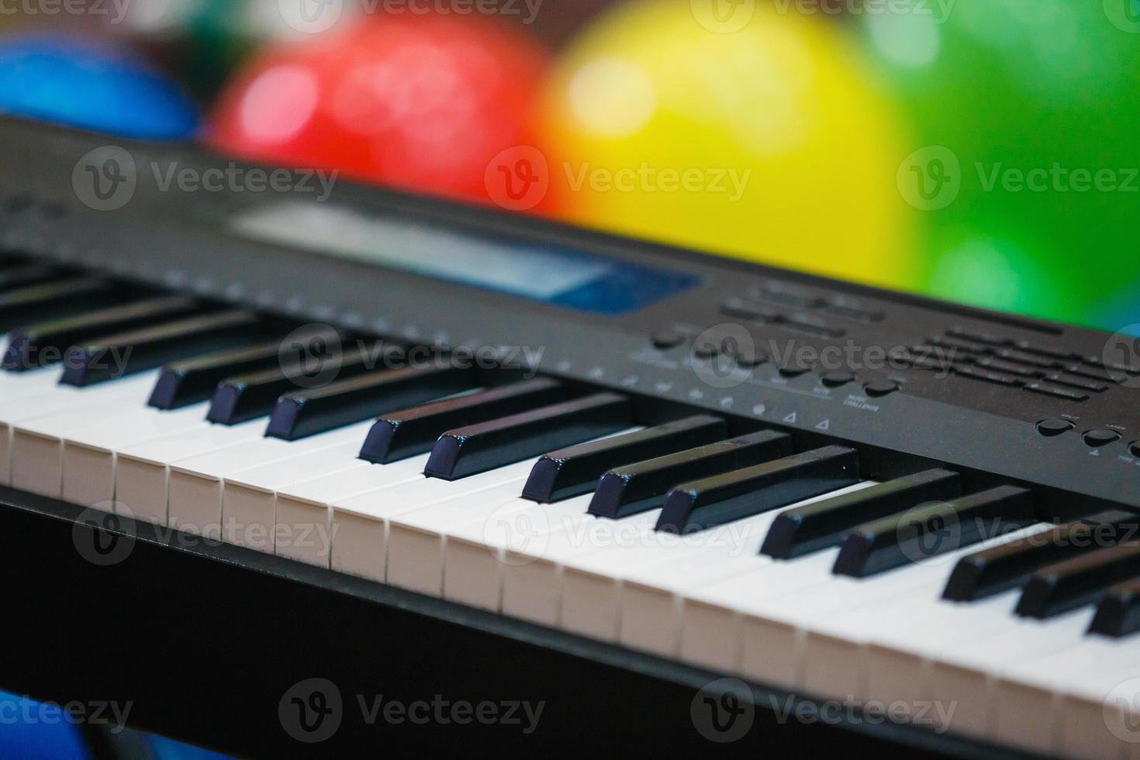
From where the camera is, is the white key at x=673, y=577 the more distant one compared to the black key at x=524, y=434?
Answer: no
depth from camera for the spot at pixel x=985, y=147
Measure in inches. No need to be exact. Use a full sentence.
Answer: Along the camera's viewing axis, the spot at pixel x=985, y=147 is 36 inches out.
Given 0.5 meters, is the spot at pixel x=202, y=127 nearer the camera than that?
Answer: no
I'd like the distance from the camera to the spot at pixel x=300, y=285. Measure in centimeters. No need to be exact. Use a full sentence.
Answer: The distance from the camera to the spot at pixel x=300, y=285 is 96 centimeters.
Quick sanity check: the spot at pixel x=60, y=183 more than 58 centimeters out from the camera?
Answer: yes
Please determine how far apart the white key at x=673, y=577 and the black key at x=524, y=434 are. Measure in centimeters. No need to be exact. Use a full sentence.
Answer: Going straight from the white key at x=673, y=577 to the black key at x=524, y=434 covers 13 centimeters.
